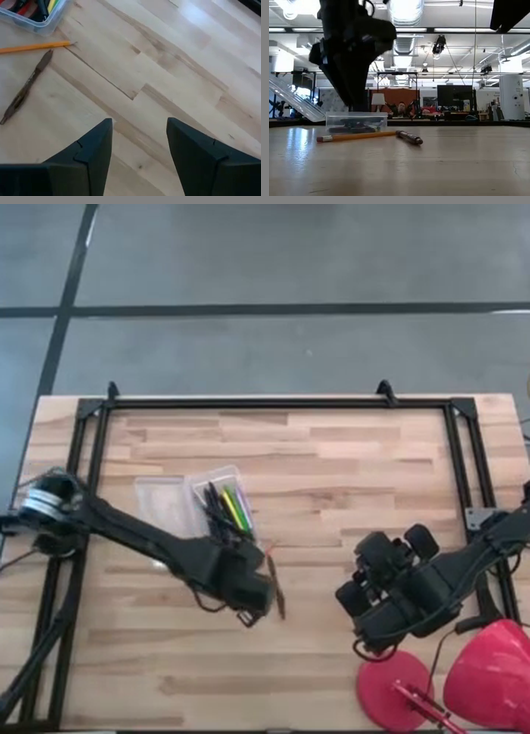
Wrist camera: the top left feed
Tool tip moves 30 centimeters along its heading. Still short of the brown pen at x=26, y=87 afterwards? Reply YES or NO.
NO.
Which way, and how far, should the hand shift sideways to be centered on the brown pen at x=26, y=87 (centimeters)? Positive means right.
-17.2
